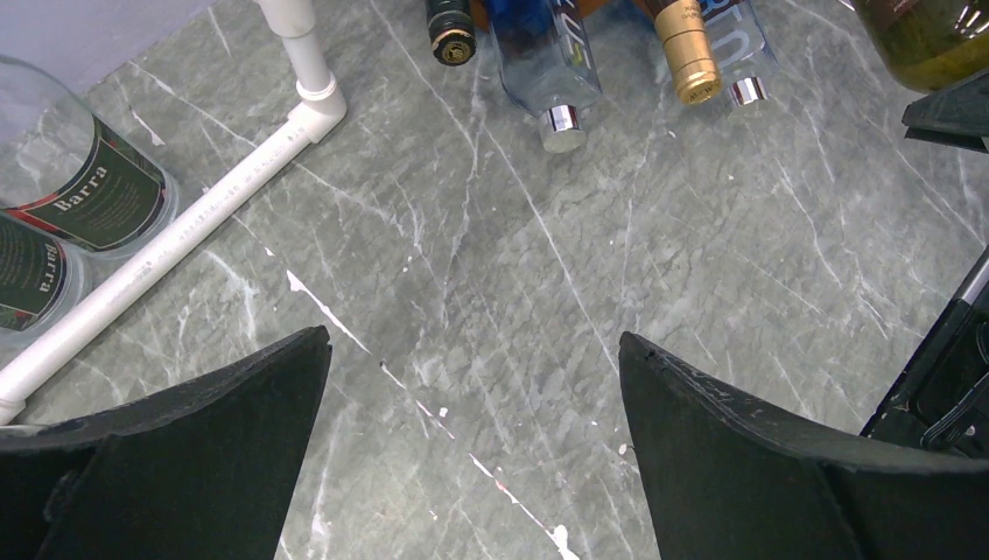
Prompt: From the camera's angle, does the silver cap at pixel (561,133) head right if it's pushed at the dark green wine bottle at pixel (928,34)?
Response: yes

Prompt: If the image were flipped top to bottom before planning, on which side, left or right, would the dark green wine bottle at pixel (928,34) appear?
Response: right

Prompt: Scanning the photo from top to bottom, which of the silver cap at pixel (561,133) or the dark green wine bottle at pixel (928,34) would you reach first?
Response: the dark green wine bottle

